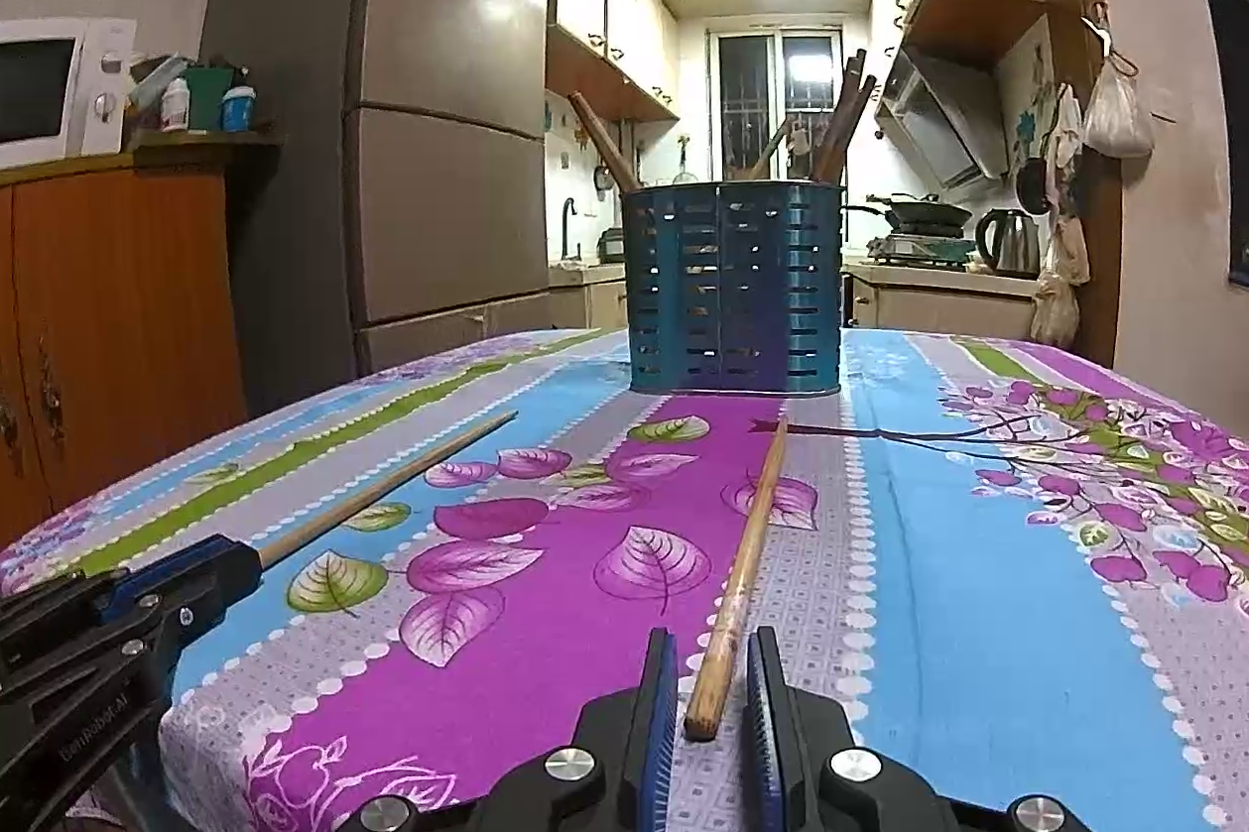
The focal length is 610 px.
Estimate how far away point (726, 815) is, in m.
0.095
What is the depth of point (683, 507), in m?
0.225
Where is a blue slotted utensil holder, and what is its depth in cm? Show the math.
Location: (734, 290)
Opposite edges: (626, 287), (841, 289)
Size in the image = √((841 - 626)² + (289 - 287)²) = 215 px
Actual size ≈ 14.4 cm
Distance from the camera = focal length × actual size / size in the image = 610 × 14.4 / 215 = 40.9 cm
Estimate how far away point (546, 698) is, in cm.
12.6
